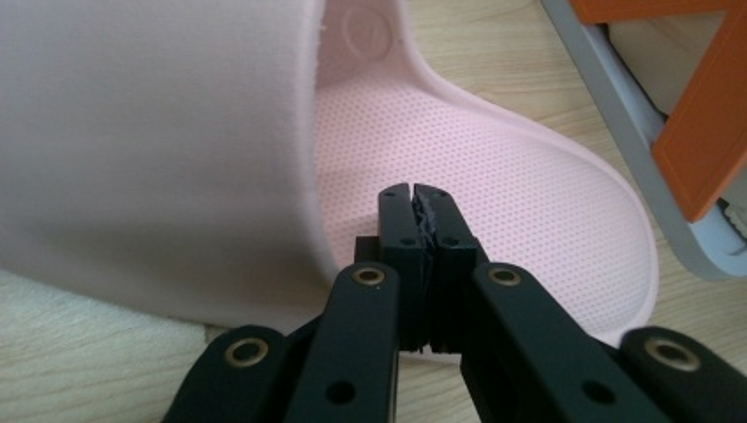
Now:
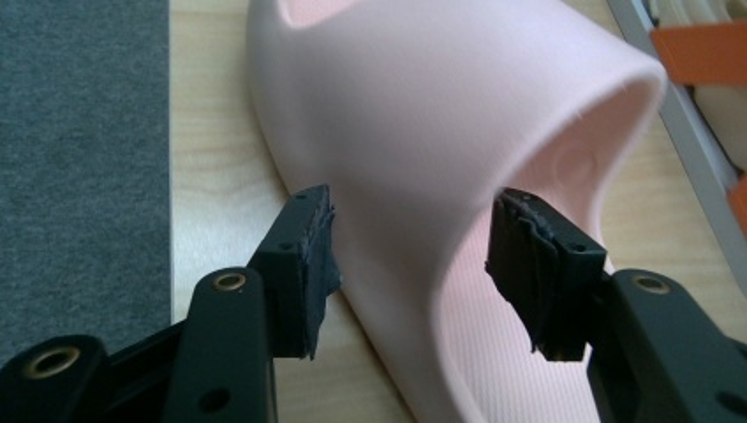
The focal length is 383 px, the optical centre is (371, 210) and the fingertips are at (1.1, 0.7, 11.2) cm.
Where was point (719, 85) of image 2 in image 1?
[633, 21]
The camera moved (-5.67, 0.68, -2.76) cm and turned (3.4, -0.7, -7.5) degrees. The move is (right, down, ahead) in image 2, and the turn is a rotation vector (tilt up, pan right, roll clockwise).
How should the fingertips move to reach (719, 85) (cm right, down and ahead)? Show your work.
Same point in image 1: (633, 21)
Lens distortion: small
Corrected for the turn = (633, 21) rotated by (-3.4, 0.7, 7.5) degrees = (654, 82)
Shift in x = 654 - 719 = -65 px
Pixels from centre = 654 - 371 = 283 px
Depth = (focal length · move right - pixels from centre · move ahead) / shift = (383 · (-5.67) - 283 · (-2.76)) / (-65) = (-2171.61 - (-781.08)) / (-65) = -1390.53 / (-65) = 21.4 cm
Right of the camera ≈ 19.7 cm
Down from the camera ≈ -7.1 cm
Offset = (right, down, depth) - fingertips = (19.7, -7.1, 21.4) - (1.1, 0.7, 11.2) = (18.6, -7.8, 10.2) cm
Would the fingertips close on that exact spot? no
